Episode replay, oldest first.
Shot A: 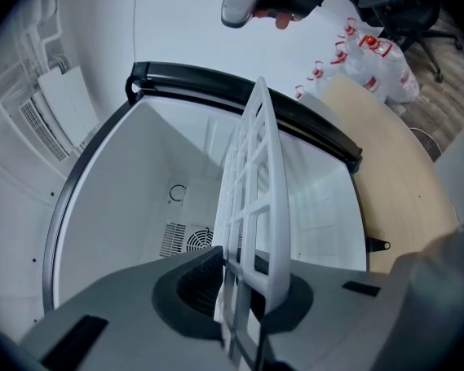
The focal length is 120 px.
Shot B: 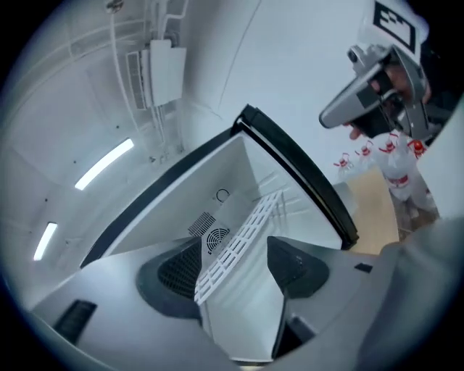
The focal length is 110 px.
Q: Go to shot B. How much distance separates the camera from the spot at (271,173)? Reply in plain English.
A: About 24.1 centimetres.
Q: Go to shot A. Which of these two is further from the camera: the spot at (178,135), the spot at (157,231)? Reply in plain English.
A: My answer is the spot at (157,231).
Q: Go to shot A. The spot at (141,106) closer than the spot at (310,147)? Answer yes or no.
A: Yes.
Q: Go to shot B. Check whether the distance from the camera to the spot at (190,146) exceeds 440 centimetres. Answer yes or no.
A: No.
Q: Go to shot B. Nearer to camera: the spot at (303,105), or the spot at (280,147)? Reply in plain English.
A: The spot at (280,147), it seems.
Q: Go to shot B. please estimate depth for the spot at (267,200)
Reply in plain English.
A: Depth: 28.1 centimetres.
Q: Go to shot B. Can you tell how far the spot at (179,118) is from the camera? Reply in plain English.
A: Approximately 224.3 centimetres.
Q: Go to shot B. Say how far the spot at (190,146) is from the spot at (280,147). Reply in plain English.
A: Best guess: 314.5 centimetres.
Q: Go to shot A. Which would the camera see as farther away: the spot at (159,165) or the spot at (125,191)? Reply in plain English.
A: The spot at (159,165) is further away.
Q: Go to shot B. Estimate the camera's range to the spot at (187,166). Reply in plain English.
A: That's 16.0 centimetres.
